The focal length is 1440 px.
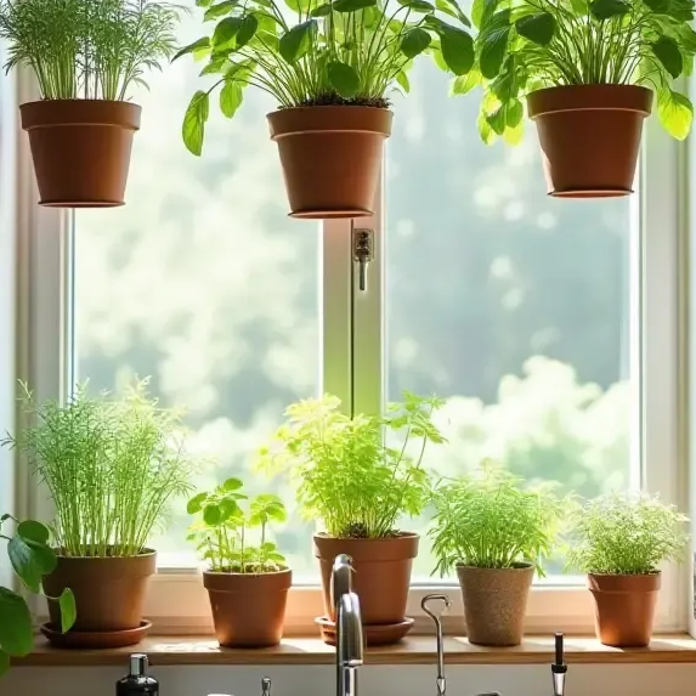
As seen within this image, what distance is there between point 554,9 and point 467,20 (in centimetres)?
16

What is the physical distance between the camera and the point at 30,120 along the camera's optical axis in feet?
7.68

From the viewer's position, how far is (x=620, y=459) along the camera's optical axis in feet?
8.48

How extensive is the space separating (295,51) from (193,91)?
452 mm

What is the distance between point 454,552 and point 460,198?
2.08 feet

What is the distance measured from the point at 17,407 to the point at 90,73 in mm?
609

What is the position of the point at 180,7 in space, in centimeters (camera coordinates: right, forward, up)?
(-29, 246, 59)

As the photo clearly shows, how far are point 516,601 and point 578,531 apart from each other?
6.4 inches

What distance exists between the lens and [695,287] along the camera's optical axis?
251 centimetres

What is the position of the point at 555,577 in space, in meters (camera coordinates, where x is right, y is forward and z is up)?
(0.37, 2.58, -0.41)

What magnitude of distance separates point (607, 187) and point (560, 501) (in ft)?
1.92

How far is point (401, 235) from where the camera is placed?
102 inches

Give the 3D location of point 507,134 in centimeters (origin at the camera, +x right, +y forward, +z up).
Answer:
(27, 241, 36)

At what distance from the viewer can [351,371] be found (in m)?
2.58

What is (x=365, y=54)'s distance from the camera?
7.61ft

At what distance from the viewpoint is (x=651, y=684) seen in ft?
7.80

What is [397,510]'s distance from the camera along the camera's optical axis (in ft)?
7.91

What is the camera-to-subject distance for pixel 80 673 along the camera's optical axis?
237cm
